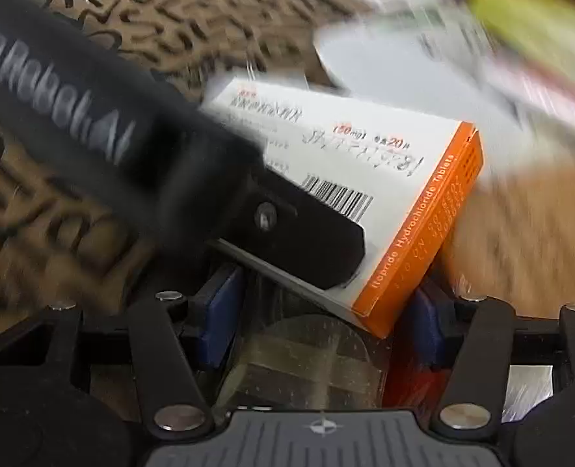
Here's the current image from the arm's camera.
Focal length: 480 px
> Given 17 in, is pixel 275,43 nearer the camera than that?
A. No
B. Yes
B.
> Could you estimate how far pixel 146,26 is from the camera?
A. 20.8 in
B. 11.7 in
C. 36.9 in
B.
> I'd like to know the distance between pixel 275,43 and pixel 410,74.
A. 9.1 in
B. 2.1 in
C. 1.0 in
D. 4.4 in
D.
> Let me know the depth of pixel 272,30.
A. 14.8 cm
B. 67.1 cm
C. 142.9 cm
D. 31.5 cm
D.
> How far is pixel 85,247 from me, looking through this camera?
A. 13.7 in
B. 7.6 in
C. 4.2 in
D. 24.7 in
B.
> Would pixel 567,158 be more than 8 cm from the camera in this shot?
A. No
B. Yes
B.
